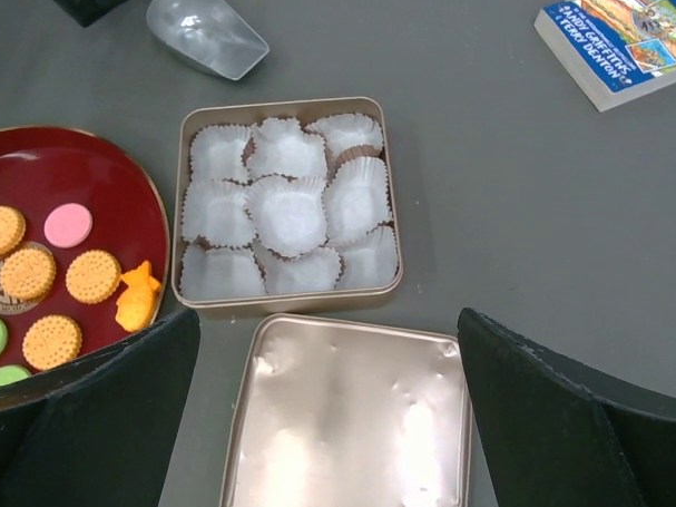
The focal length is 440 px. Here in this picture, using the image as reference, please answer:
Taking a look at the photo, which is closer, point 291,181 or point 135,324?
point 135,324

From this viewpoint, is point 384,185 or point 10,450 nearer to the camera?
point 10,450

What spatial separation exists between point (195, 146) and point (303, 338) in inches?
8.11

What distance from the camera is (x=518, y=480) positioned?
0.101 meters

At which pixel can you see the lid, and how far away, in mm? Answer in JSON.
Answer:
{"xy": [350, 436], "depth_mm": 353}

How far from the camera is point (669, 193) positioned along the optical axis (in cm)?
42.2

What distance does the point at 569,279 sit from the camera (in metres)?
0.395

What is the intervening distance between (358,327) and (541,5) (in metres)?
0.437

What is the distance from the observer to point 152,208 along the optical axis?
0.415m

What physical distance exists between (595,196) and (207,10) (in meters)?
0.456

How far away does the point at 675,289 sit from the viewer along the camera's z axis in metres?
0.390

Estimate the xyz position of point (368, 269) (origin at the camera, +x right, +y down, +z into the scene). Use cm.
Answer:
(2.7, 1.4, 39.6)

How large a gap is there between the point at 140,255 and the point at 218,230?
7.7cm

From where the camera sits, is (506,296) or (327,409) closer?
(327,409)

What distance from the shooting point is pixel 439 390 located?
1.193 feet

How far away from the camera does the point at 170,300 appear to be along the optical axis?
0.394 metres

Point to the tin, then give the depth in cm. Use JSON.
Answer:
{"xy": [288, 304], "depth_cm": 35.9}

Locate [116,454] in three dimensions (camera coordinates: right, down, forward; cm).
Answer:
(-4.7, 4.3, 9.2)

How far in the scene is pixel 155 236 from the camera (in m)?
0.408
